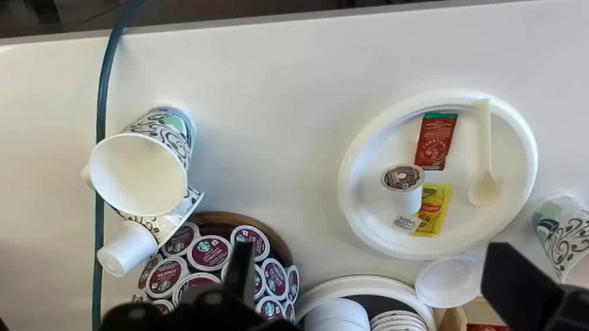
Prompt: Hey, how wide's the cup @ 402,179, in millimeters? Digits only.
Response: 40

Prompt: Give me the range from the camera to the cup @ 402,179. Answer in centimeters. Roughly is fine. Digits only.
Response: 48

